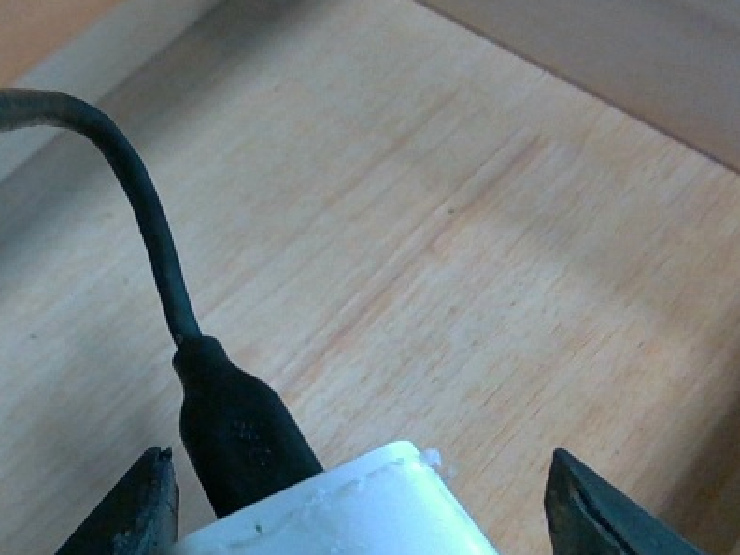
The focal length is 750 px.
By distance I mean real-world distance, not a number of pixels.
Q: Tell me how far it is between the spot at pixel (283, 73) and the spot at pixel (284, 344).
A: 12.4 cm or so.
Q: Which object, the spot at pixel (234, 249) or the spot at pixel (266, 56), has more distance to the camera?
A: The spot at pixel (266, 56) sits farther back.
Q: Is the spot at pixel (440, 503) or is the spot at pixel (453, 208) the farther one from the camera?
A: The spot at pixel (453, 208).
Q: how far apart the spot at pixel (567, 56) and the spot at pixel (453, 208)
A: Best guess: 7.4 cm.
